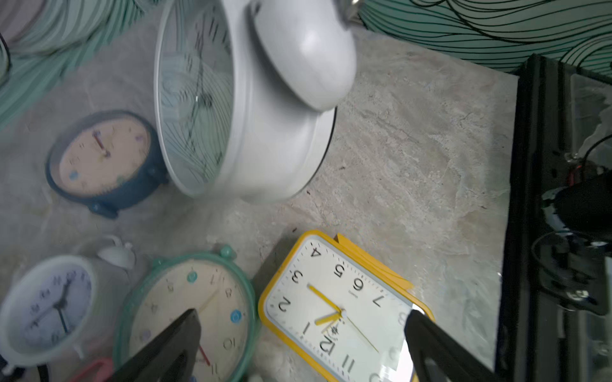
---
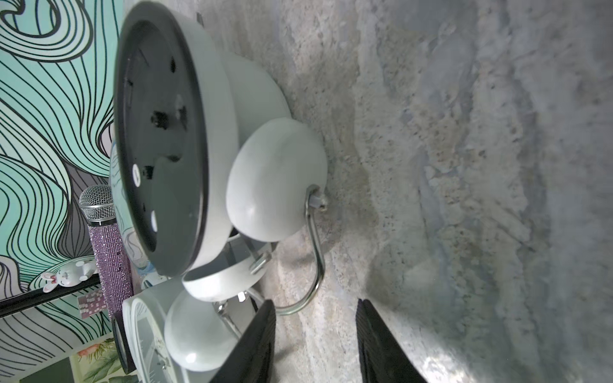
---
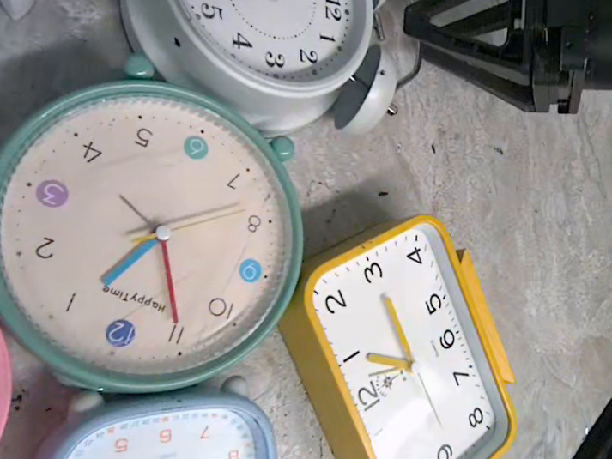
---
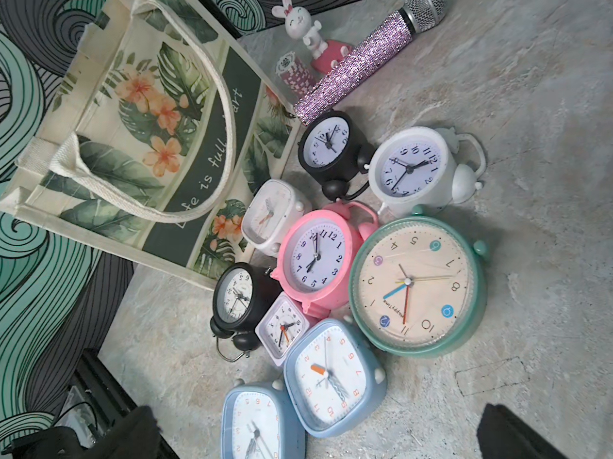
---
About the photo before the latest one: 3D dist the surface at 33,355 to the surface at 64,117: 9.0 cm
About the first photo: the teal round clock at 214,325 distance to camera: 20.3 cm
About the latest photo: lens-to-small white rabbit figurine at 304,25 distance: 50.4 cm
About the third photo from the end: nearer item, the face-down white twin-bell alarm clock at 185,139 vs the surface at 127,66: the face-down white twin-bell alarm clock at 185,139
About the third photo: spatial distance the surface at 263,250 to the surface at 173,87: 8.0 cm
